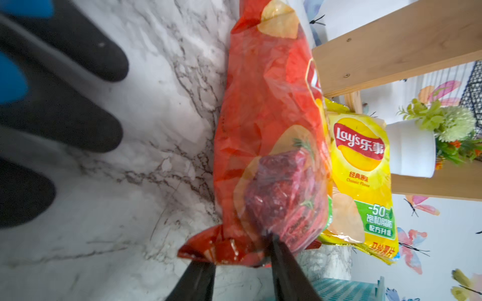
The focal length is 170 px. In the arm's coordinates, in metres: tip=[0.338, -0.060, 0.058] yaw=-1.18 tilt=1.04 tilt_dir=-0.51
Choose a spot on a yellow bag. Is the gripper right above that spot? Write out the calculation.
Yellow bag: pixel (362, 226)
Spot straight below the gripper: (243, 248)
Gap right in the picture ≈ 0.169 m
Gap up in the picture ≈ -0.021 m (measured in the arm's xy plane; from this camera angle, the point appears above the landing spot)
Picture right, in the arm's axes = (cos(yaw), sin(yaw)) = (cos(-1.18), sin(-1.18)) = (0.381, -0.925)
Picture up, in the arm's axes = (-sin(yaw), cos(yaw)) = (0.925, 0.381)
Move = gap right × picture right + gap up × picture up = 0.169 × (0.381, -0.925) + (-0.021) × (0.925, 0.381) = (0.045, -0.164) m
Goal = tip + move = (0.338, -0.060) + (0.045, -0.164) = (0.383, -0.224) m
Length of the move = √(0.045² + (-0.164)²) = 0.170 m
Lined up (within 0.02 m)? 0.170 ≥ 0.02, so no
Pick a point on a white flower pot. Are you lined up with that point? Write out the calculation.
White flower pot: pixel (412, 141)
Spot straight below the gripper: (243, 248)
Gap right in the picture ≈ 0.401 m
Gap up in the picture ≈ 0.096 m
Picture right, in the arm's axes = (cos(yaw), sin(yaw)) = (cos(-1.18), sin(-1.18)) = (0.381, -0.925)
Picture up, in the arm's axes = (-sin(yaw), cos(yaw)) = (0.925, 0.381)
Move = gap right × picture right + gap up × picture up = 0.401 × (0.381, -0.925) + 0.096 × (0.925, 0.381) = (0.242, -0.334) m
Goal = tip + move = (0.338, -0.060) + (0.242, -0.334) = (0.580, -0.394) m
Length of the move = √(0.242² + (-0.334)²) = 0.412 m
Lined up (within 0.02 m)? 0.412 ≥ 0.02, so no
